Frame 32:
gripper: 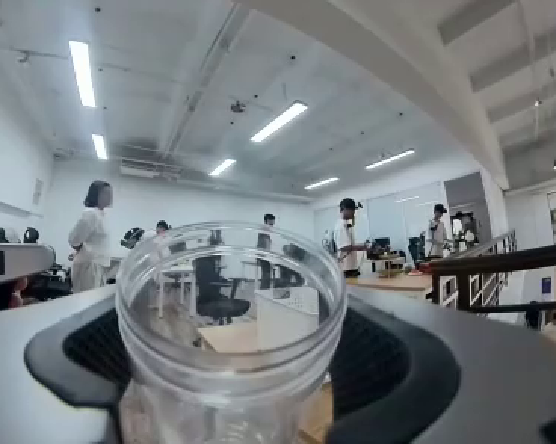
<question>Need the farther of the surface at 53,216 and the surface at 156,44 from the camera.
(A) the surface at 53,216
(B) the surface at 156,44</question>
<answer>A</answer>
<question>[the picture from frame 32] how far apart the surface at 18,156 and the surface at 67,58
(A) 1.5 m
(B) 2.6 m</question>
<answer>B</answer>
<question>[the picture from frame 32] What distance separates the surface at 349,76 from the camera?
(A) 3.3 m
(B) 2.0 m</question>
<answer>A</answer>
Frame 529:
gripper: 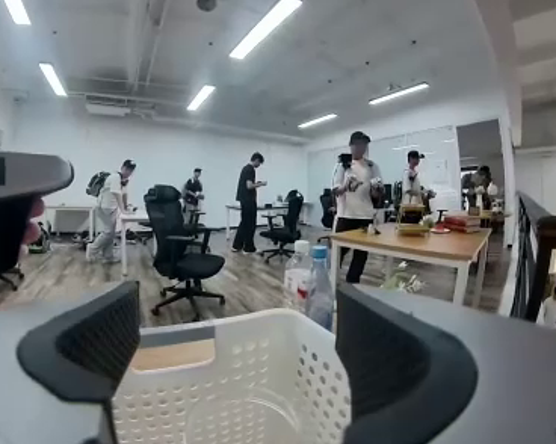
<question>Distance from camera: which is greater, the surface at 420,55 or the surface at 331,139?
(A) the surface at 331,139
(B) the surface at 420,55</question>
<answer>A</answer>
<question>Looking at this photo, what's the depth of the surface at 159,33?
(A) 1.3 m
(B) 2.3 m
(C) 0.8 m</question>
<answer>B</answer>
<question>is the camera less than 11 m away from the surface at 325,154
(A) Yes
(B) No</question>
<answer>A</answer>
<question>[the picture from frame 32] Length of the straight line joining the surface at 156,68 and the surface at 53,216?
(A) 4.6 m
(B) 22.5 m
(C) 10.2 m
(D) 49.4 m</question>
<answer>A</answer>
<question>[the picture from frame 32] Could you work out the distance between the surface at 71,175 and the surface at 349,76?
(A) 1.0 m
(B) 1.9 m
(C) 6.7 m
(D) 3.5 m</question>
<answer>C</answer>
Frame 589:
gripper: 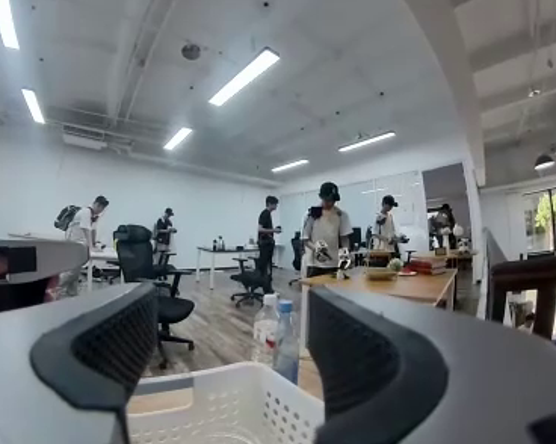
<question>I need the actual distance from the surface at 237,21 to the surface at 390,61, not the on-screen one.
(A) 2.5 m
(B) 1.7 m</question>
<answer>A</answer>
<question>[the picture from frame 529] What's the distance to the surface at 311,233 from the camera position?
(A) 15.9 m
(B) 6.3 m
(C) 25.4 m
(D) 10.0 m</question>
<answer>B</answer>
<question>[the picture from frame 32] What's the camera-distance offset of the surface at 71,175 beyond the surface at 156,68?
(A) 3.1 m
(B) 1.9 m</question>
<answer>B</answer>
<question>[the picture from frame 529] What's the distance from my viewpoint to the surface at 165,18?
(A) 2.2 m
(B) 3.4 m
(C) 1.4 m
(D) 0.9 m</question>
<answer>A</answer>
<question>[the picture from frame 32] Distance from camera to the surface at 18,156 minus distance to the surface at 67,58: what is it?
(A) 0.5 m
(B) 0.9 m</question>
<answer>B</answer>
